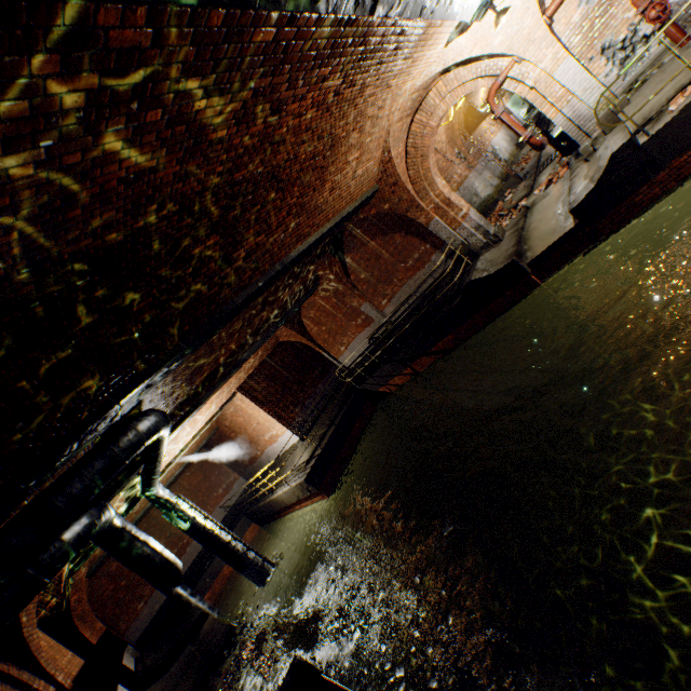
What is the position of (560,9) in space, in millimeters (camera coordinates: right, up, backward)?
(4983, 7780, -7992)

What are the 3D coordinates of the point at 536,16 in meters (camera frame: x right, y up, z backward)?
(4.39, 7.57, -7.95)

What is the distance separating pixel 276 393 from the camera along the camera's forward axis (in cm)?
1683

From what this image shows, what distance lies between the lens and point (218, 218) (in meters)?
4.68

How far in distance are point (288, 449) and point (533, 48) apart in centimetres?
1698

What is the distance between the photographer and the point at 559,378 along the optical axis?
1138 cm

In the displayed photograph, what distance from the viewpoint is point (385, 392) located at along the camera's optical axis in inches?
619

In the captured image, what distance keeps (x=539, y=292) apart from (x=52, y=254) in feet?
35.2

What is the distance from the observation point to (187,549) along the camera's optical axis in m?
20.3

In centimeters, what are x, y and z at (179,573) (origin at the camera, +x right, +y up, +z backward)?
(-387, -533, -807)

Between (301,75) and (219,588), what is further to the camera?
(219,588)

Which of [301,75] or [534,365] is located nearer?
[301,75]

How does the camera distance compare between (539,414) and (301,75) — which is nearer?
(301,75)

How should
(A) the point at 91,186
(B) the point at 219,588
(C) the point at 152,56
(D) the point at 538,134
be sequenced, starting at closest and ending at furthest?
1. (C) the point at 152,56
2. (A) the point at 91,186
3. (D) the point at 538,134
4. (B) the point at 219,588

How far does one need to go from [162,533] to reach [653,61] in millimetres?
27662

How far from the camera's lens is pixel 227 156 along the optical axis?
386 cm

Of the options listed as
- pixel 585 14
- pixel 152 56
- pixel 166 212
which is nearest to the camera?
pixel 152 56

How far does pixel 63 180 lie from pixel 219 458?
23.6 m

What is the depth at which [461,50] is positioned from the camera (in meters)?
8.31

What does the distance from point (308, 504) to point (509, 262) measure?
39.5ft

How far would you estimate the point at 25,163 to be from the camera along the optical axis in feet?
6.72

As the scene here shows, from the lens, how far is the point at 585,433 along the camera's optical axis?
1009 cm

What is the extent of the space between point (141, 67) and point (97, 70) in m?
0.30
